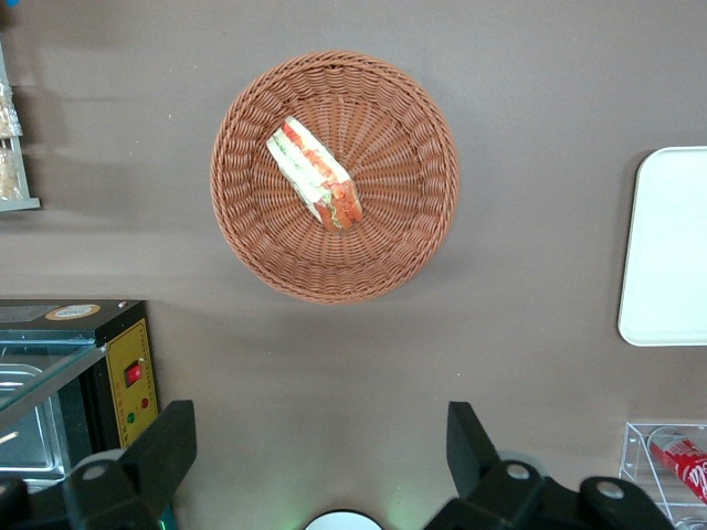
> How far must you still advance to be level with the basket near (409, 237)? (in cm)
approx. 39.4 centimeters
> To get my fingers lined up with the basket, which way and how far do I move sideways? (in cm)
8.2 centimeters right
> What left-right shift would put the TCP in line with the sandwich? (in cm)
2.9 centimeters left
> How far is the sandwich from the tool's pointing line, up or down, in the wrist camera image? (in cm)
10.3 centimeters up
> Figure out if the end effector must move up or down in its own image frame to point at the basket.
up
